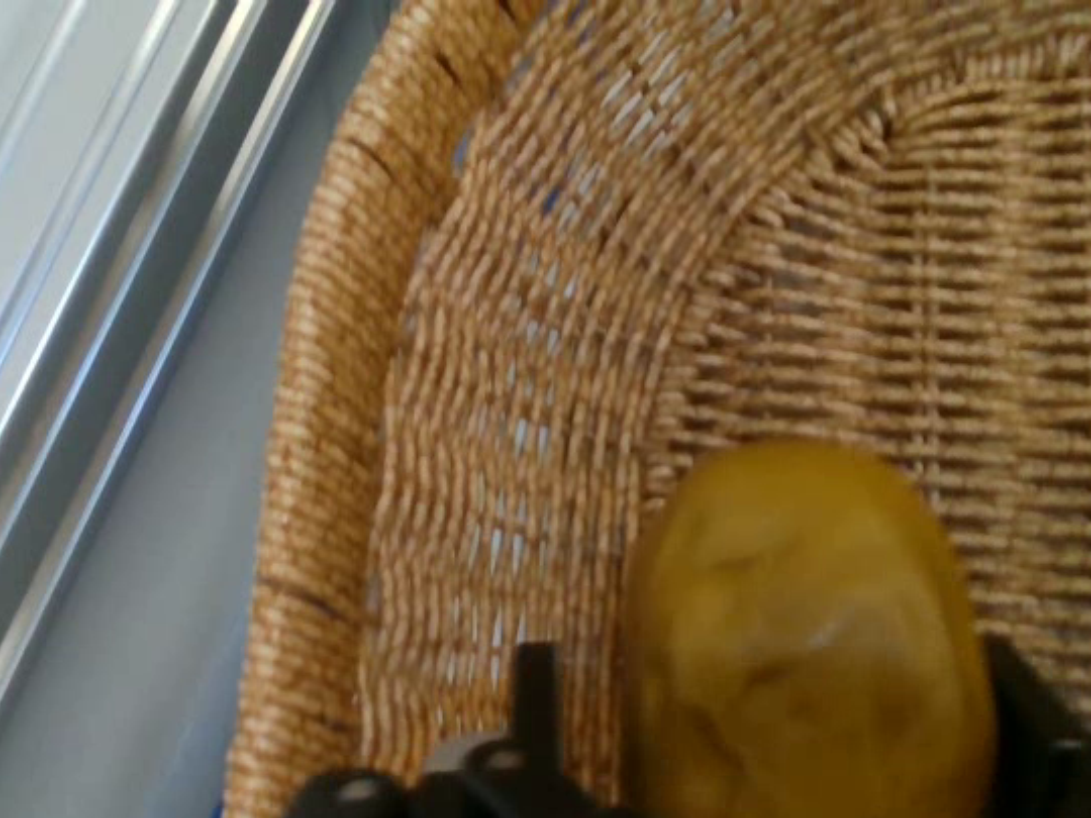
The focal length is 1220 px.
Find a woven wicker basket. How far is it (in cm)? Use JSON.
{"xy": [623, 237], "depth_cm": 23.9}
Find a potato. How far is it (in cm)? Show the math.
Pixel: (811, 728)
Edges: (627, 663), (984, 663)
Apparent size = 984 - 627 = 357 px
Actual size ≈ 5.0 cm
Depth = focal length * actual size / apparent size = 1220 * 5.0 / 357 = 17.1 cm
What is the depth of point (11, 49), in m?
0.363
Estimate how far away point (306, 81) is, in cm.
39.7
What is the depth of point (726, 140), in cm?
24.0
